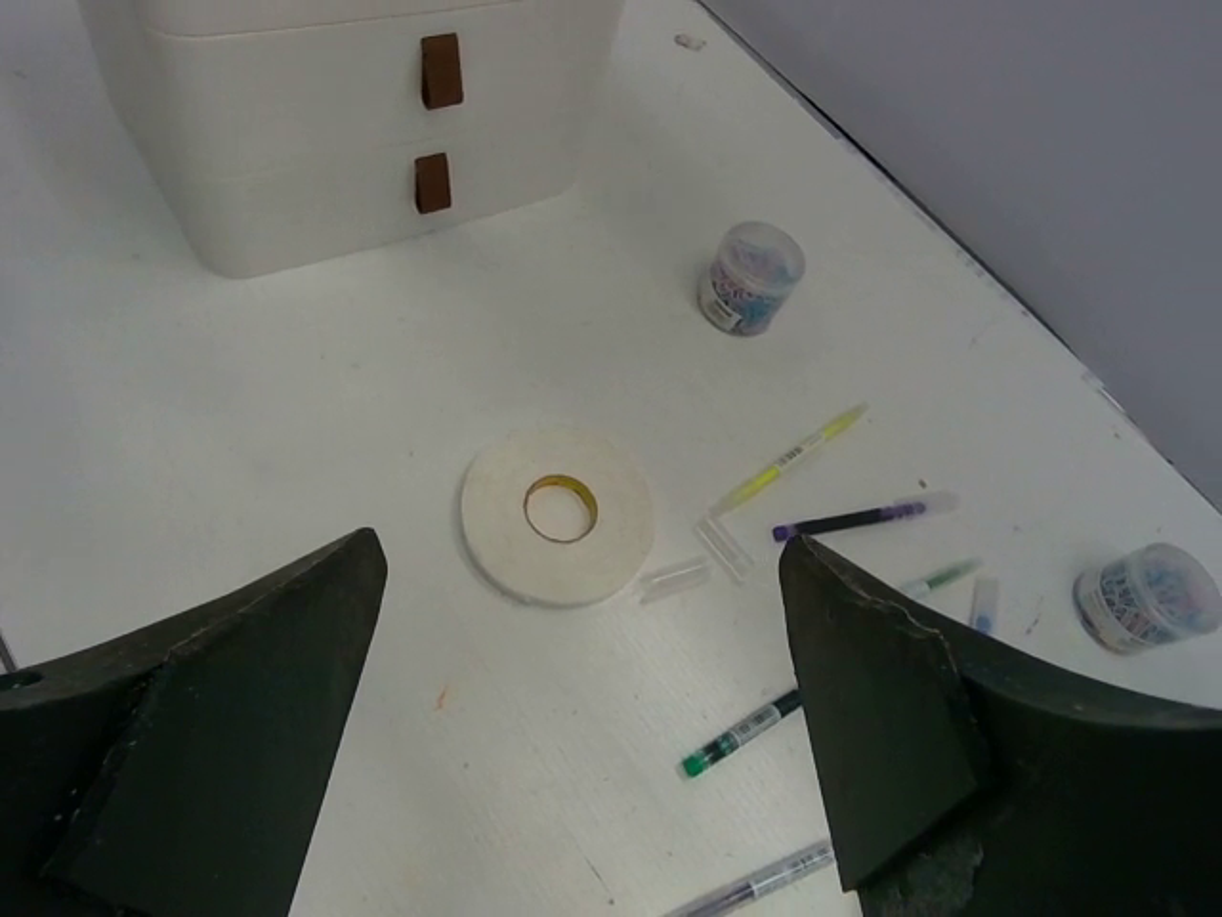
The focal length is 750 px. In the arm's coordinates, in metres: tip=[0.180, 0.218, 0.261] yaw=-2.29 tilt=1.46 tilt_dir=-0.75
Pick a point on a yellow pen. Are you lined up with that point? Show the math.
Yellow pen: pixel (753, 486)
Where the gripper would land if lowered straight down: (468, 773)
Offset right in the image ≈ 0.158 m
Offset up in the image ≈ 0.177 m
Image right, in the arm's axes = (cos(yaw), sin(yaw)) = (cos(-2.29), sin(-2.29)) = (-0.659, -0.752)
Image up, in the arm's axes = (-sin(yaw), cos(yaw)) = (0.752, -0.659)
Move = offset right × image right + offset up × image up = 0.158 × (-0.659, -0.752) + 0.177 × (0.752, -0.659) = (0.029, -0.235) m
New position = tip + move = (0.180, 0.218) + (0.029, -0.235) = (0.209, -0.017) m
Distance to move = √(0.029² + (-0.235)²) = 0.237 m
Lined up (within 0.02 m)? 0.237 ≥ 0.02, so no
